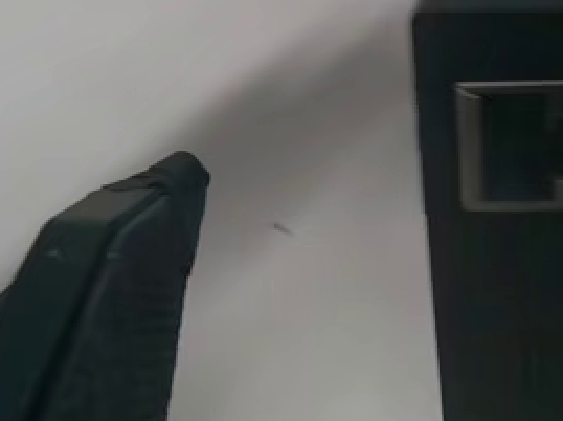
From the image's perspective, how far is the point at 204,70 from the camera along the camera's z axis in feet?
0.90

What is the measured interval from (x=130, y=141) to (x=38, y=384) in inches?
7.05

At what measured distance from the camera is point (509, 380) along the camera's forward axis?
88mm

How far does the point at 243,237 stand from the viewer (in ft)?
0.78

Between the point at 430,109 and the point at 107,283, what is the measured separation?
3.3cm

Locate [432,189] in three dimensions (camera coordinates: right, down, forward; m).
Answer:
(0.015, -0.002, 0.079)

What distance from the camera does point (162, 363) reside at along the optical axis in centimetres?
9.0

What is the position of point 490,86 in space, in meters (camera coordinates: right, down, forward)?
(0.019, -0.011, 0.074)

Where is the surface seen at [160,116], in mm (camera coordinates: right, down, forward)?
(-36, -28, 250)

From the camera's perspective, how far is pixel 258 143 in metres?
0.27

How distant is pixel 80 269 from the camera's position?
7.3cm

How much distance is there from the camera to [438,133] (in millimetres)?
77

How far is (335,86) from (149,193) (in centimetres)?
22.4

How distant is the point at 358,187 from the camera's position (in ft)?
0.91

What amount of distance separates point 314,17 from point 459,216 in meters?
0.26

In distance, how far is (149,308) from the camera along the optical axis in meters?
0.09

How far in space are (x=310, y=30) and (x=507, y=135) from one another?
255mm
